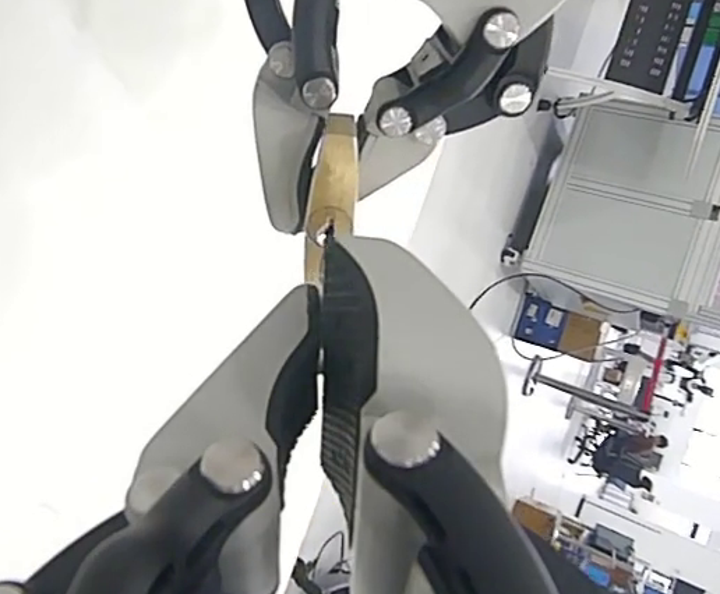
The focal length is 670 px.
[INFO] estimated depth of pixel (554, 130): 3.59 meters
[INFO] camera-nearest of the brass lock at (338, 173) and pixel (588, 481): the brass lock at (338, 173)
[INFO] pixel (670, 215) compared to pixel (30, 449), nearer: pixel (30, 449)
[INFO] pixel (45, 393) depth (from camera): 0.29 meters
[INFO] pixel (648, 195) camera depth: 3.22 meters
